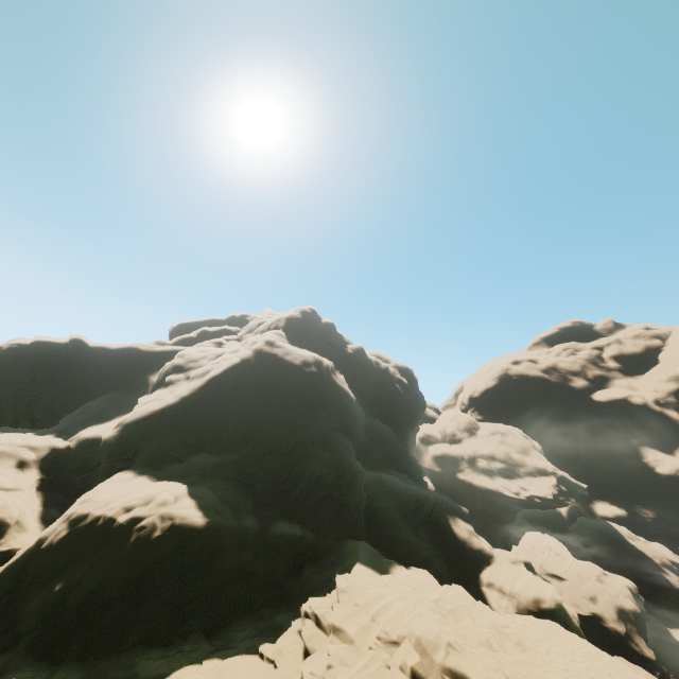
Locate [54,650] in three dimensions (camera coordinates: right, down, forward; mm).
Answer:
(-13727, 15005, 16359)

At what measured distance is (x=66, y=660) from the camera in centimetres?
1603

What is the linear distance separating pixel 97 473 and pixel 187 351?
1774 centimetres

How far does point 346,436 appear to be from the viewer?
41156 millimetres

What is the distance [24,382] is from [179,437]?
26.6m

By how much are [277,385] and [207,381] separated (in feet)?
23.0

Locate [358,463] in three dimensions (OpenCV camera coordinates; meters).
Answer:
(1.90, 12.62, 34.66)

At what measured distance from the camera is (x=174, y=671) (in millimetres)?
15609

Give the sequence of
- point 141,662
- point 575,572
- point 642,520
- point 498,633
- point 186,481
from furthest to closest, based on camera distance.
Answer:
point 642,520 → point 575,572 → point 186,481 → point 498,633 → point 141,662

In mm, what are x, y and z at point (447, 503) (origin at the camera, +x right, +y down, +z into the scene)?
(12688, 19312, 40000)

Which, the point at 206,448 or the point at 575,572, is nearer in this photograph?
the point at 206,448

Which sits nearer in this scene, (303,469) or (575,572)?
(303,469)

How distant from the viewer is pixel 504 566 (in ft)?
108

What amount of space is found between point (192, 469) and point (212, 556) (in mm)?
7898

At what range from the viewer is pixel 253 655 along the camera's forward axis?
16.5 meters

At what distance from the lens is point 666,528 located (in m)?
75.6

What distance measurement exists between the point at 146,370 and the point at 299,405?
21942mm

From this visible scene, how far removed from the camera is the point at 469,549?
114 feet

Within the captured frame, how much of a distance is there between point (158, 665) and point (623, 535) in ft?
256

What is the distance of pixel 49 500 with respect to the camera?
84.2 ft

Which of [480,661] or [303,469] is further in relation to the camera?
[303,469]

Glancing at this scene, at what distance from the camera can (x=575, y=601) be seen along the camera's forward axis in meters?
41.2

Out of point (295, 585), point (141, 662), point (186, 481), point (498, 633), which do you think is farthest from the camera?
point (186, 481)
